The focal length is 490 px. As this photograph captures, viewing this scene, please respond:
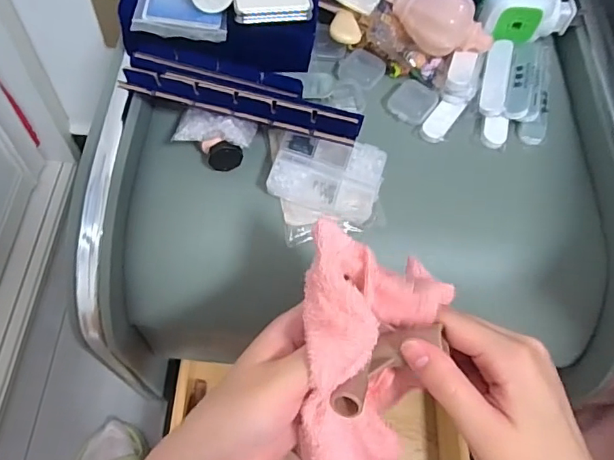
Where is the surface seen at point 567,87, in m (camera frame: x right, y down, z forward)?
(0.235, -0.131, 0.469)

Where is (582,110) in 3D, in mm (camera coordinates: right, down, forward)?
(237, -106, 451)

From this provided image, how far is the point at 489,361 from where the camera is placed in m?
0.250

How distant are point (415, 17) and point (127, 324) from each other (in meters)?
0.355

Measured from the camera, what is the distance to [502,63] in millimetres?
447

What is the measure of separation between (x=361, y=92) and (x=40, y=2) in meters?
0.485

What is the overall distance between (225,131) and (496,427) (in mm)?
250

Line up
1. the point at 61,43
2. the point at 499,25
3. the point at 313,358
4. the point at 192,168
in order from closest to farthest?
the point at 313,358 < the point at 192,168 < the point at 499,25 < the point at 61,43

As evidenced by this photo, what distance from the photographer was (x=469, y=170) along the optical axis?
1.393ft

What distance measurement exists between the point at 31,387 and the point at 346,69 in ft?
2.177

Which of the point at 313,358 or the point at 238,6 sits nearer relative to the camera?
the point at 313,358

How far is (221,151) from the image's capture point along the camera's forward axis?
0.368 meters

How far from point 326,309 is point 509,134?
0.270 metres

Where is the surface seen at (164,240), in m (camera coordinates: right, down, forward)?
(-0.114, 0.008, 0.382)

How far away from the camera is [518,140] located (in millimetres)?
431

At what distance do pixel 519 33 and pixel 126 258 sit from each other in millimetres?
398

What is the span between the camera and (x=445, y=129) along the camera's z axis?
42.4 cm

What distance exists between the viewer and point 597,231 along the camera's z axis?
0.410 meters

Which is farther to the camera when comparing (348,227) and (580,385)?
(580,385)

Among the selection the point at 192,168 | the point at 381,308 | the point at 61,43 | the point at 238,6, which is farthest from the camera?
the point at 61,43

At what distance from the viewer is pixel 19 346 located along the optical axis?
74.1 centimetres

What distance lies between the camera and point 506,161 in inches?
16.68

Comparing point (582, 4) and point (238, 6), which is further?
point (582, 4)
